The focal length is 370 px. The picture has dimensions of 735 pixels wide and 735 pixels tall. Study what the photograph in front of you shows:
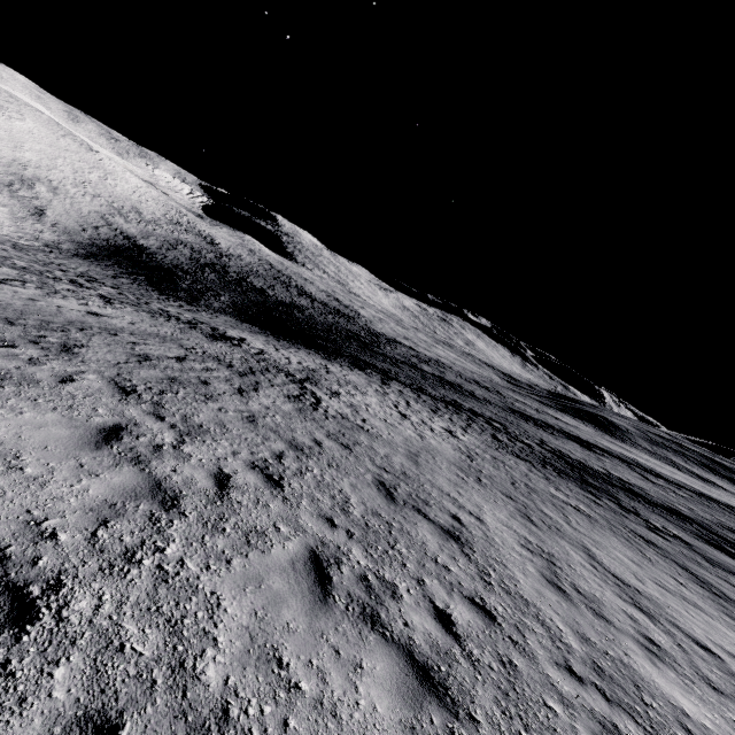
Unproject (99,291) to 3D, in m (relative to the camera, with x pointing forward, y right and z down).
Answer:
(24.14, -17.62, -5.02)

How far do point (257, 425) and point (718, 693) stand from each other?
34.7ft

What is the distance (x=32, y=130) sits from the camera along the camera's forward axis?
77062 mm

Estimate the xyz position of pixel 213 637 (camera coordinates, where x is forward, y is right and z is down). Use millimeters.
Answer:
(3475, -1460, 2557)

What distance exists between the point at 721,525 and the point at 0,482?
34.0 m

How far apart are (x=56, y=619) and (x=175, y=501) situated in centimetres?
216

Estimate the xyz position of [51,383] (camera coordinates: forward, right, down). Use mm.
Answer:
(7039, -6060, 297)

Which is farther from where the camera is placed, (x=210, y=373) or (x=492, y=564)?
(x=210, y=373)

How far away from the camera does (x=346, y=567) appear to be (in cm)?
537

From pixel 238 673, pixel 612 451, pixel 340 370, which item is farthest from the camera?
pixel 612 451

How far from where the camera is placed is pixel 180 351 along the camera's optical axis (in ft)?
46.8

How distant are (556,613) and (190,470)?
7.04m

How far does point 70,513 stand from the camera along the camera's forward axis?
4172mm

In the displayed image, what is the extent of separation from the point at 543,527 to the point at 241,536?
1018 cm

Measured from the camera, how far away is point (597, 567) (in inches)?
401

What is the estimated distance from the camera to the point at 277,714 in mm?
3072

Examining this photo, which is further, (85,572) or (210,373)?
(210,373)

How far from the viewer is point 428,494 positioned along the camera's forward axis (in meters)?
10.0

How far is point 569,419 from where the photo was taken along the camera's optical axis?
67.7 metres

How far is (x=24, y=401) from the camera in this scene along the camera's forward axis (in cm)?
600

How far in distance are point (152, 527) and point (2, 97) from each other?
120 m

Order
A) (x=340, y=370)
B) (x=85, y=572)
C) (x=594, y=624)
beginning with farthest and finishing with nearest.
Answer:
(x=340, y=370) → (x=594, y=624) → (x=85, y=572)

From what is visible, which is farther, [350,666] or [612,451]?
[612,451]
